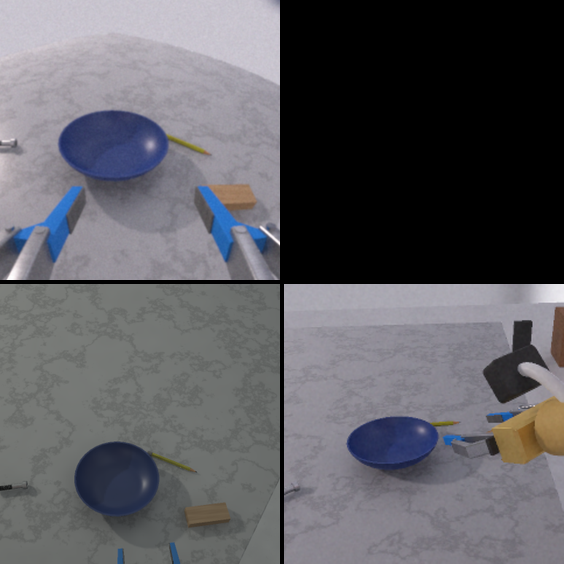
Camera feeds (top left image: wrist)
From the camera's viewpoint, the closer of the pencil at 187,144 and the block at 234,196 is the block.
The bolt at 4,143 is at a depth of 31.2 cm.
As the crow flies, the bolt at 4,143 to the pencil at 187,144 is 31.1 cm.
